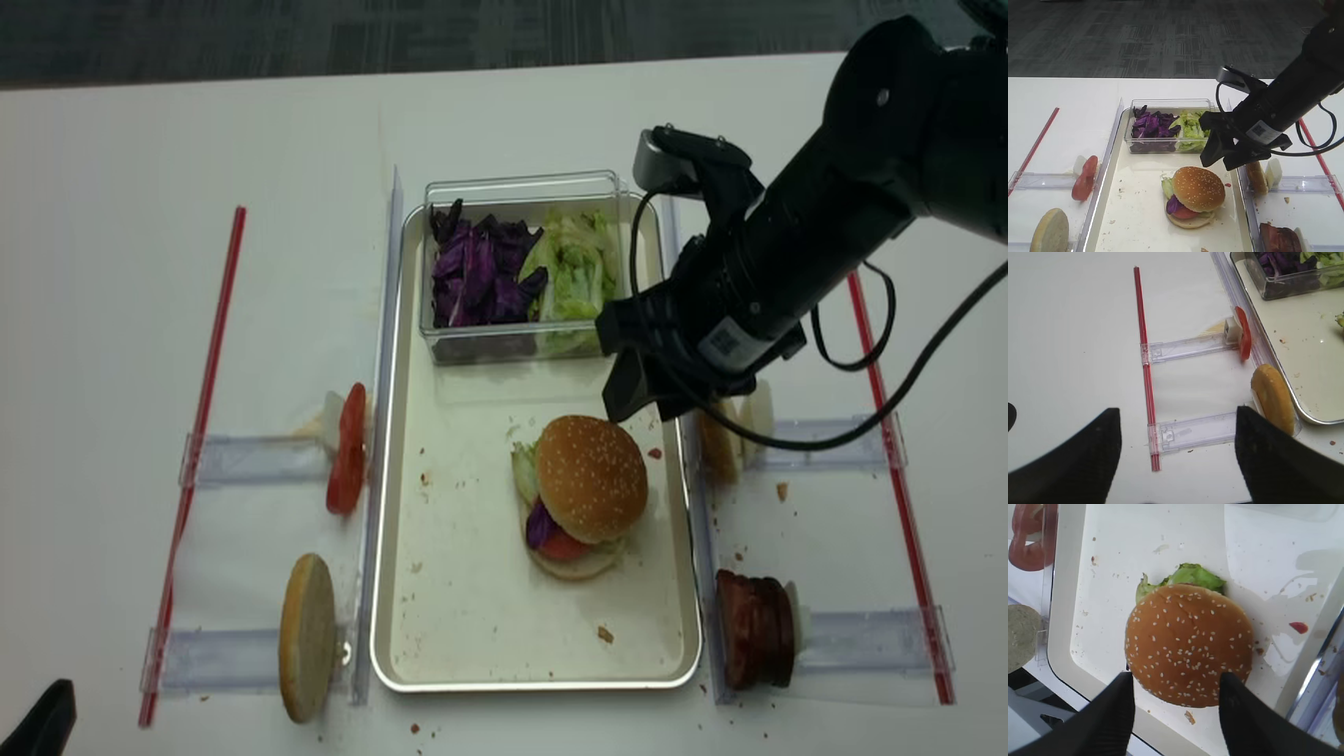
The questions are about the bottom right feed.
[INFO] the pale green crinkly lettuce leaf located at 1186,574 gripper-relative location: right 1 cm, up 4 cm and forward 10 cm
